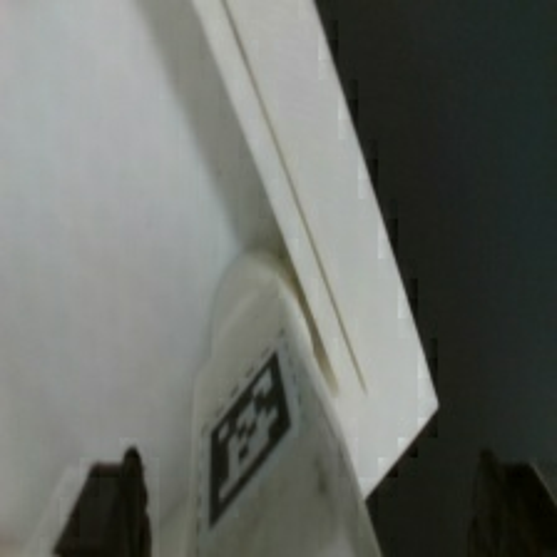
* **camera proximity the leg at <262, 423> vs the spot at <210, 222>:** the leg at <262, 423>
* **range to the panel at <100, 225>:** 13 cm
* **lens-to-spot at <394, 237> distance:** 16 cm
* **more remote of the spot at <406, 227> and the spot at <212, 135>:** the spot at <406, 227>
